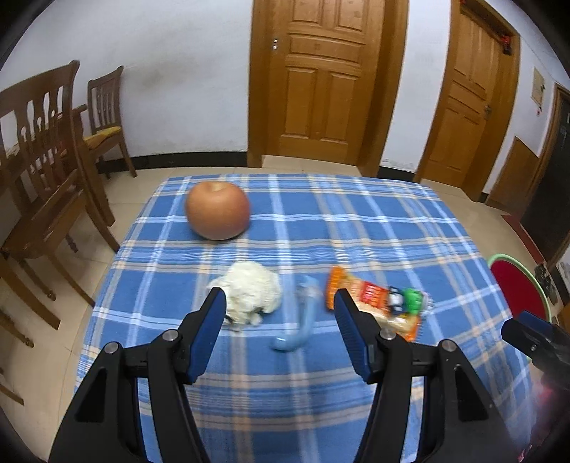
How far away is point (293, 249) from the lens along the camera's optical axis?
0.25 meters

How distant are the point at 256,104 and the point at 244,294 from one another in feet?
4.71

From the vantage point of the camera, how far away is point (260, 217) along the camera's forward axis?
28.6cm

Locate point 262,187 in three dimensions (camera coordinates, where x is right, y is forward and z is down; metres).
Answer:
(-0.032, 0.338, -0.075)

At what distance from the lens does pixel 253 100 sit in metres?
1.20

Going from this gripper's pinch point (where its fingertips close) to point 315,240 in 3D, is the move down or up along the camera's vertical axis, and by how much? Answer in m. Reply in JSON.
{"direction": "up", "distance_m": 0.029}

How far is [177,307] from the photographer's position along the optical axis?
0.18 meters

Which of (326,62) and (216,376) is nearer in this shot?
(216,376)

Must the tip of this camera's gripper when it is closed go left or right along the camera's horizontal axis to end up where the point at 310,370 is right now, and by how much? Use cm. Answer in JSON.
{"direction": "right", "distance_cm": 2.3}

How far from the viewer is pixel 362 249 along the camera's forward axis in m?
0.25

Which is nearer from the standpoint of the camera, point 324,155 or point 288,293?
point 288,293

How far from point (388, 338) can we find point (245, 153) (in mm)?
1570

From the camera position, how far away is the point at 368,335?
75mm

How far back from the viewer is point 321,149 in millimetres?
1642

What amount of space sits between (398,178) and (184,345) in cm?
183.3

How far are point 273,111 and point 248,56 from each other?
20.11 inches

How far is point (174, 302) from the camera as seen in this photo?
188 millimetres

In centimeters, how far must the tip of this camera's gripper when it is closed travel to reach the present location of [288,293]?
7.9

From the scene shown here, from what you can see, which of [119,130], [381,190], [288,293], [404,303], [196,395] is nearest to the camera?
[196,395]

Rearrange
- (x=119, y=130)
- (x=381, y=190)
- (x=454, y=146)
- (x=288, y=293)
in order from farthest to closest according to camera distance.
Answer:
(x=454, y=146)
(x=119, y=130)
(x=381, y=190)
(x=288, y=293)

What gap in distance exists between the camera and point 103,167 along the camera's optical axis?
1375 millimetres

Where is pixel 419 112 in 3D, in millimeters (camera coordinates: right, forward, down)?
(980, 1152, -877)

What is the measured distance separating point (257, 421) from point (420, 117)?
176.8 cm

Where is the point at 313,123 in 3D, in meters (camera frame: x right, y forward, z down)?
(0.239, 1.511, -0.856)

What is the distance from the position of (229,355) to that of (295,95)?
5.426 feet

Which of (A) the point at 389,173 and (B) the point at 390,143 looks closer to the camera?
(B) the point at 390,143

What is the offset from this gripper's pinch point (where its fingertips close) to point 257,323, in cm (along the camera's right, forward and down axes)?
(-2.1, 5.0, 4.2)
